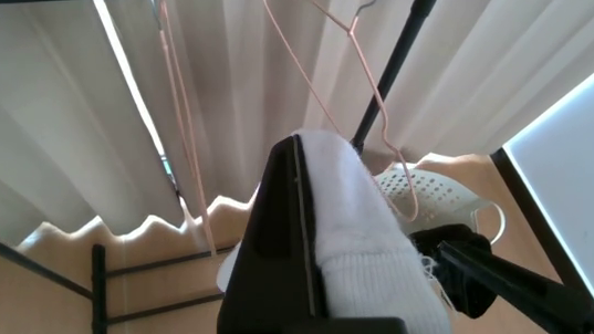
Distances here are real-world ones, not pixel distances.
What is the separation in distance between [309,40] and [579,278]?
1418mm

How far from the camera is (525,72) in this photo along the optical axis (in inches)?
45.74

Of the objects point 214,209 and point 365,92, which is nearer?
point 365,92

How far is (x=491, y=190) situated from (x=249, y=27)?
1414mm

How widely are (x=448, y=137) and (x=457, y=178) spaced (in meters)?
0.298

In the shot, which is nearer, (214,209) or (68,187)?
(68,187)

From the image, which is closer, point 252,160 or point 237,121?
point 237,121

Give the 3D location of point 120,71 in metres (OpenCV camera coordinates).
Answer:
(-0.357, -0.194, 0.712)

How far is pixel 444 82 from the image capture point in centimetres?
108.4

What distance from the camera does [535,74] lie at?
1192 mm

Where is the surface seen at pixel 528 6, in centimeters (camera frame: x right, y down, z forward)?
(54.8, -38.3, 88.3)

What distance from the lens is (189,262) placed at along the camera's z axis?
134.9cm

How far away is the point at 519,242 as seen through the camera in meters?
1.563

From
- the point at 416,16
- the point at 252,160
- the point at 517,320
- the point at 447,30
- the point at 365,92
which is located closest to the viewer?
the point at 416,16

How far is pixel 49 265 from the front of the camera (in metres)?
1.276

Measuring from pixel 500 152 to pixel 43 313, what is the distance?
196.2 centimetres

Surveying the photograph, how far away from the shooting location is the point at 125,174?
108.0 cm

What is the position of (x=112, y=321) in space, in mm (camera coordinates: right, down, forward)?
(-631, 526, 1208)

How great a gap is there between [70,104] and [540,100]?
1.508 meters

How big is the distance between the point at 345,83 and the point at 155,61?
497 mm

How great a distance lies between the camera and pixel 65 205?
1139 mm

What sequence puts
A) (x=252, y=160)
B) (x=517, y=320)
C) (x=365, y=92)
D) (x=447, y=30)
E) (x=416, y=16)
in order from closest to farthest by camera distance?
(x=416, y=16)
(x=447, y=30)
(x=365, y=92)
(x=252, y=160)
(x=517, y=320)

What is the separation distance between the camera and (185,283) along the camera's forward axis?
131.0cm
